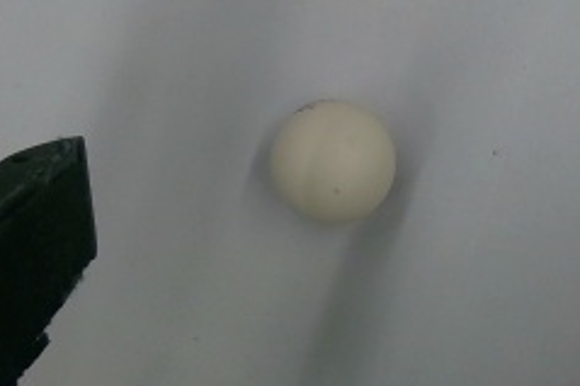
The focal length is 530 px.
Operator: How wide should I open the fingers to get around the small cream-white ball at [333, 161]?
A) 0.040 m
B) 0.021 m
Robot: A)
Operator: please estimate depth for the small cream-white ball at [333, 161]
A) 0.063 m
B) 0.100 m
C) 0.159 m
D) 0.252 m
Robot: C)
